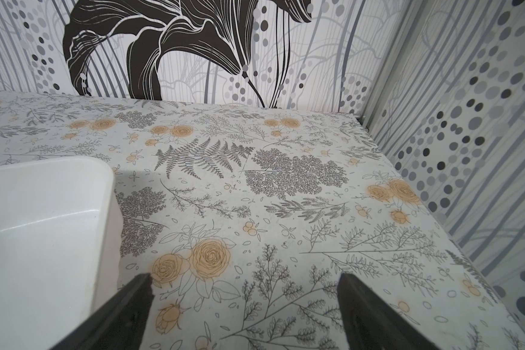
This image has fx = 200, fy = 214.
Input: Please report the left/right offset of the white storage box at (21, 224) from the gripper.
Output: left by 23.0 centimeters
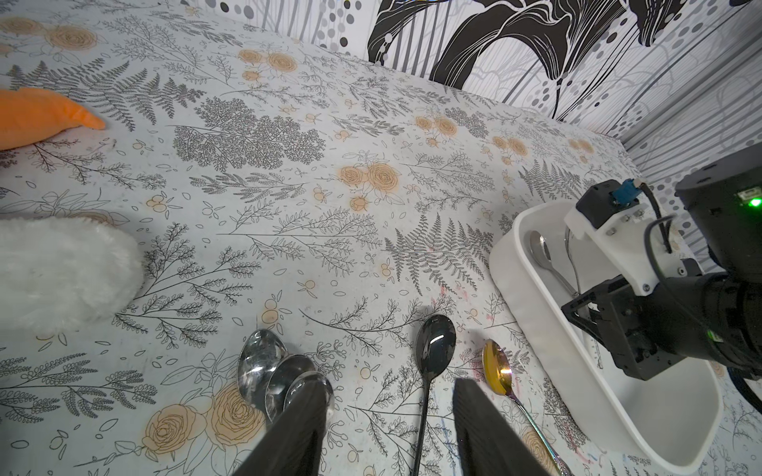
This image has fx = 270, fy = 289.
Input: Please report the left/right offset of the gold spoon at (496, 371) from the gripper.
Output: right by 10.5 centimeters
